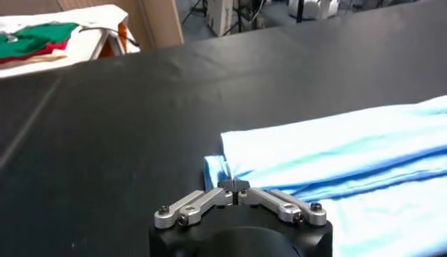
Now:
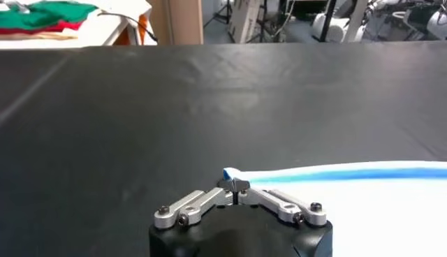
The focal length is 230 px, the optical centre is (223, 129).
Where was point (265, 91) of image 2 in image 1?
[238, 77]
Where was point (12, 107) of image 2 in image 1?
[27, 125]
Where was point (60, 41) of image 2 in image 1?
[51, 62]
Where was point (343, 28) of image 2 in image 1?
[317, 3]
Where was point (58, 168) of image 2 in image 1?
[78, 166]
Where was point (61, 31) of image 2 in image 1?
[50, 52]
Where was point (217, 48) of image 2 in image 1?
[193, 46]
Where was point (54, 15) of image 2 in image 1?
[41, 38]
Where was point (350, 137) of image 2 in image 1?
[310, 104]
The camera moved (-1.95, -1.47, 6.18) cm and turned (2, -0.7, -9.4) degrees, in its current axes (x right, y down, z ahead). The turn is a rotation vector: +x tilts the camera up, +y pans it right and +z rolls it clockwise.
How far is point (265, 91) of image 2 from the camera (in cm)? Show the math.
In image 1: (238, 77)
Lens distortion: small
Corrected for the turn = (238, 77) rotated by (-2, 0.7, 9.4) degrees = (248, 89)
Disparity in x = 248 - 265 = -17 px
Pixels from centre = 248 - 223 = 25 px
Depth = (focal length * move right - pixels from centre * move ahead) / disparity = (230 * (-1.95) - 25 * 6.18) / (-17) = (-448.5 - 154.5) / (-17) = -603 / (-17) = 35.5 cm
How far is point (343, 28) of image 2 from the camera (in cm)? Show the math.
In image 1: (317, 3)
Lens distortion: small
Corrected for the turn = (317, 3) rotated by (-2, 0.7, 9.4) degrees = (337, 29)
Disparity in x = 337 - 343 = -6 px, too small to triangulate
Depth by eye ~ 243.7 cm
